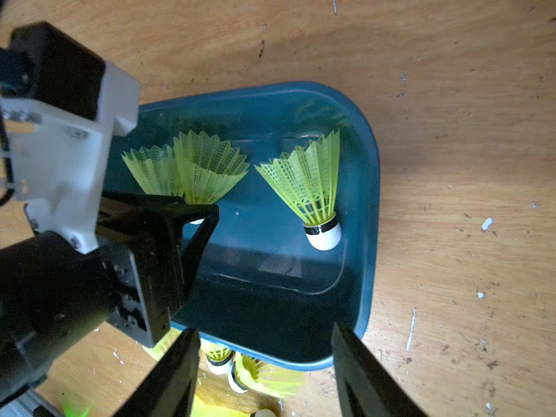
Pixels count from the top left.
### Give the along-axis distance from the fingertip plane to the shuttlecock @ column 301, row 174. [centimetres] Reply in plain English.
Looks like 8.3 cm.

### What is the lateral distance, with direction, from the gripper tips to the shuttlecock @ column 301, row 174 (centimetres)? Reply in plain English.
Just about 2.7 cm to the right.

